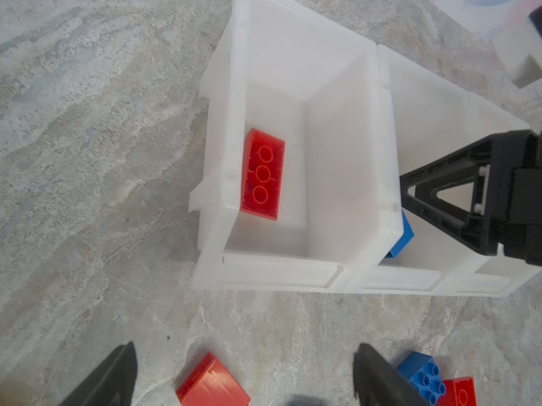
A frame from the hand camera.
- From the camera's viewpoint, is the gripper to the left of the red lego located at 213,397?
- no
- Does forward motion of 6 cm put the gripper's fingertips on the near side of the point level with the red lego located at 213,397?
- no
